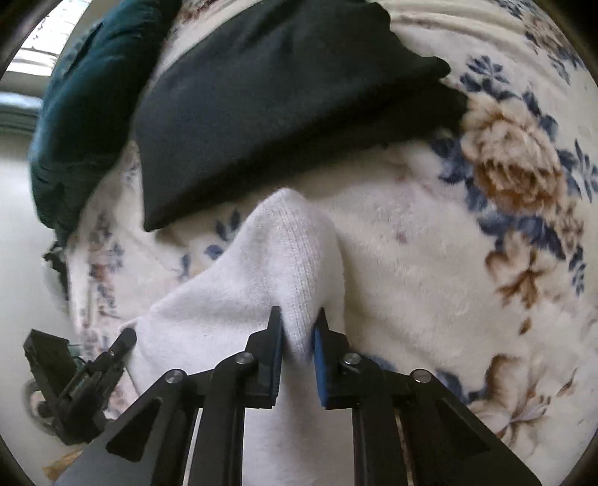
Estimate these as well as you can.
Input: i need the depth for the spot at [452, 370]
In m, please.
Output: 0.126
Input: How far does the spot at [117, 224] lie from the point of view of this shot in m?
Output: 0.277
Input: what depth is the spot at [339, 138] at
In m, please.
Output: 0.136
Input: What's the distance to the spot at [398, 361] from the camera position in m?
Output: 0.144
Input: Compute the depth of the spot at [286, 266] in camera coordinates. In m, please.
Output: 0.112
